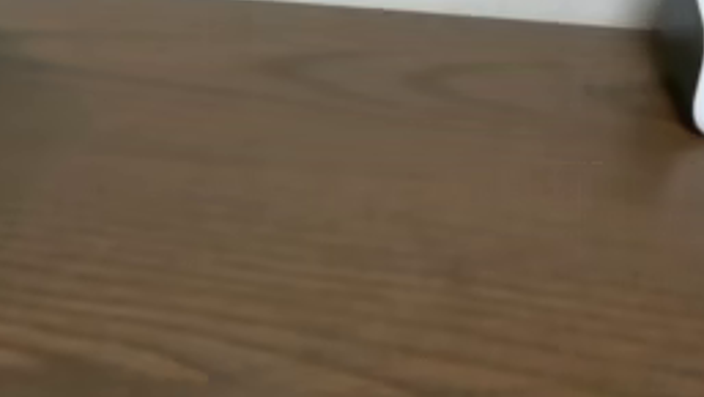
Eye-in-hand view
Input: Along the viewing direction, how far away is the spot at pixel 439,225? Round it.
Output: about 16 inches
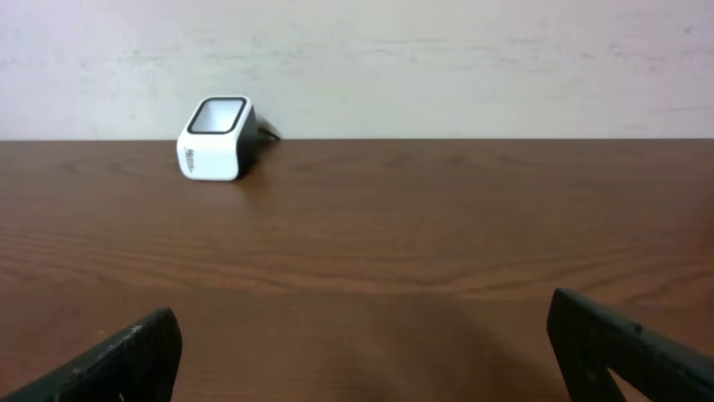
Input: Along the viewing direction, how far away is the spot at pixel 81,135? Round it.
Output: about 26 inches
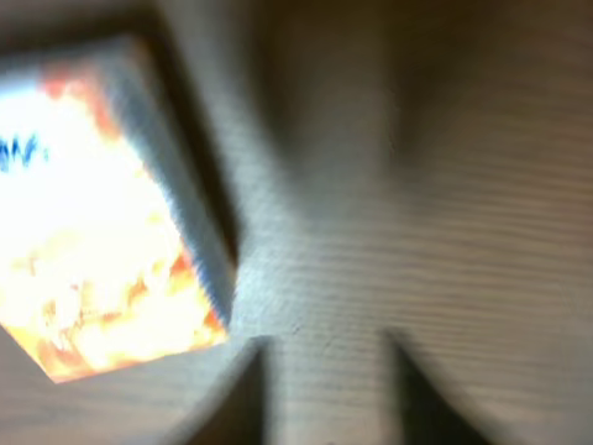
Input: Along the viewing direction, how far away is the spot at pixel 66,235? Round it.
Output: about 4 inches
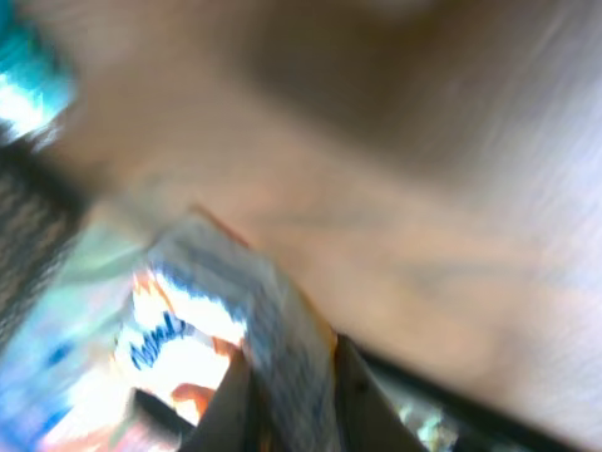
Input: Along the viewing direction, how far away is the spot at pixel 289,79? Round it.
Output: about 5 inches
